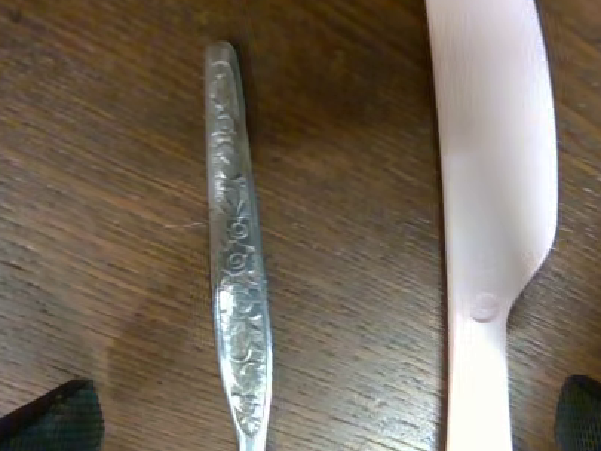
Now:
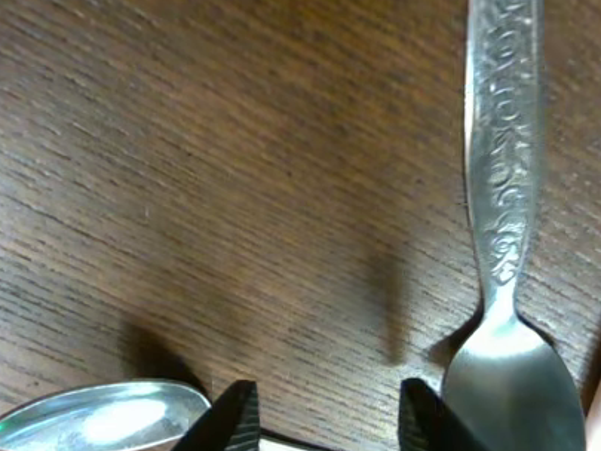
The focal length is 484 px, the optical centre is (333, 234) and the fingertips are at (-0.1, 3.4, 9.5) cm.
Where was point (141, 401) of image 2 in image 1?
out of view
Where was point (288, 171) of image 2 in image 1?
[159, 381]
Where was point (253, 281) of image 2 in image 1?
out of view
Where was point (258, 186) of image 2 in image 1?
[138, 394]
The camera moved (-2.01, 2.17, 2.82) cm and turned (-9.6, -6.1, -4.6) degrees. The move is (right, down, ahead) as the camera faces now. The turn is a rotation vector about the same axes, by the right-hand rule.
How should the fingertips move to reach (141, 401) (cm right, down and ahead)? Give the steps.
Same point in image 1: out of view, so can't triangulate
Estimated depth ≈ 9.7 cm
Right of the camera = (x - centre x) × depth / focal length = (141 - 333) × 9.7 / 484 = -3.8 cm
Down from the camera = (y - centre y) × depth / focal length = (401 - 234) × 9.7 / 484 = 3.3 cm
From the fingertips = (right, down, depth) - fingertips = (-3.8, 3.3, 9.7) - (-0.1, 3.4, 9.5) = (-3.7, -0.1, 0.2) cm
Is that point where the fingertips would close? maybe
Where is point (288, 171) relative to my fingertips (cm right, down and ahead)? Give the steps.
Same point in image 1: (159, 381)
Lens distortion: small
With the camera's turn undone = (159, 381) rotated by (9.6, 6.1, 4.6) degrees = (213, 281)
Shift in y = 281 - 171 = 110 px
Pixels from centre = 281 - 234 = 47 px
Depth = (focal length × move down - pixels from centre × move ahead) / shift = (484 × 2.17 - 47 × 2.82) / 110 = (1050.28 - 132.54) / 110 = 917.74 / 110 = 8.3 cm
Right of the camera = (x - centre x) × depth / focal length = (288 - 333) × 8.3 / 484 = -0.8 cm
Down from the camera = (y - centre y) × depth / focal length = (171 - 234) × 8.3 / 484 = -1.1 cm
From the fingertips = (right, down, depth) - fingertips = (-0.8, -1.1, 8.3) - (-0.1, 3.4, 9.5) = (-0.7, -4.5, -1.2) cm
Is that point where the fingertips would close? no
